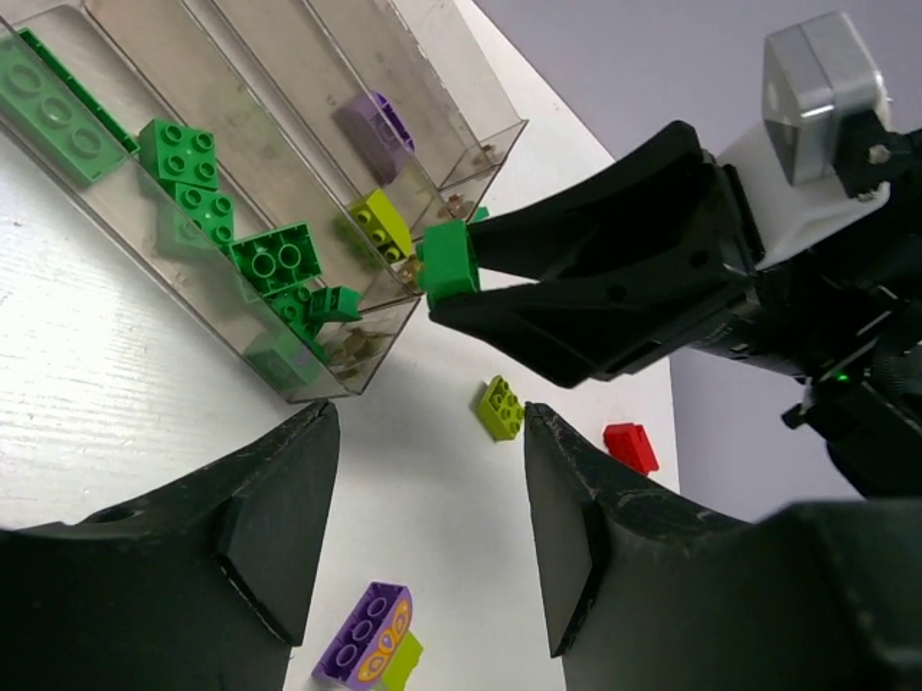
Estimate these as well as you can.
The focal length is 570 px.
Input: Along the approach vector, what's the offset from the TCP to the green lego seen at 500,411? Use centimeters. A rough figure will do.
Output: Something like 18 cm.
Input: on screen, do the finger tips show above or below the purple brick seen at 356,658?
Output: In the frame, the finger tips are above the purple brick seen at 356,658.
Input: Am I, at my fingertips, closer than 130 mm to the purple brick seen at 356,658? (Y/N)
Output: N
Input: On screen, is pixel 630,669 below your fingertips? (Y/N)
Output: Y.
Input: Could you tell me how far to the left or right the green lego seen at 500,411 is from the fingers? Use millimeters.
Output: About 46 mm to the right, I think.
